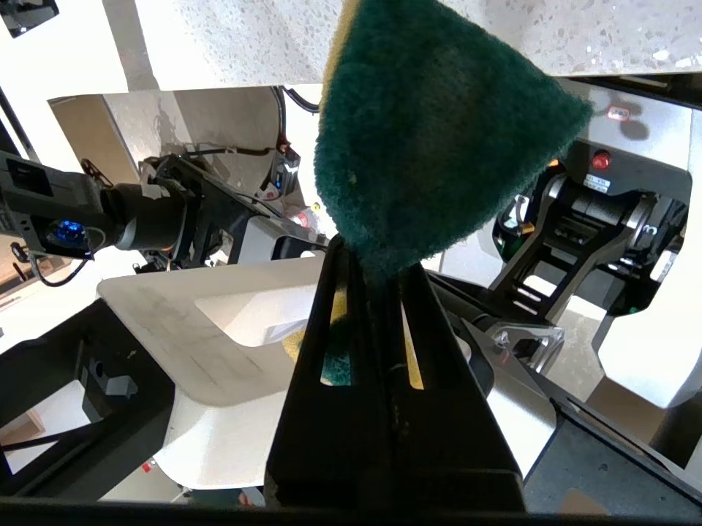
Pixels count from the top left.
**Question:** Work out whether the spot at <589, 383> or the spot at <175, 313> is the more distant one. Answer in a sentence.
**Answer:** Of the spot at <589, 383> and the spot at <175, 313>, the one farther from the camera is the spot at <589, 383>.

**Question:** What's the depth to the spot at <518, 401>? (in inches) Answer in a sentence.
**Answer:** Along the camera's viewing axis, the spot at <518, 401> is 13.8 inches out.

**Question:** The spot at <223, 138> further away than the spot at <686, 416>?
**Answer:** yes

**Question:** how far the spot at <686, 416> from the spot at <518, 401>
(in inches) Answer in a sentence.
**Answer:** The distance separating the spot at <686, 416> and the spot at <518, 401> is roughly 34.6 inches.

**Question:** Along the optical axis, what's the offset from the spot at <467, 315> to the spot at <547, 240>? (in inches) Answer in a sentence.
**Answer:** Seen from the camera, the spot at <547, 240> lies further off than the spot at <467, 315> by about 17.2 inches.

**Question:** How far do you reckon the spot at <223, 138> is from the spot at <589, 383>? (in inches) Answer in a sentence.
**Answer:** The Euclidean distance from the spot at <223, 138> to the spot at <589, 383> measures 73.1 inches.

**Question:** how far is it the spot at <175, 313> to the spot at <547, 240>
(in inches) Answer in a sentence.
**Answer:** As the crow flies, the spot at <175, 313> to the spot at <547, 240> is 32.6 inches.

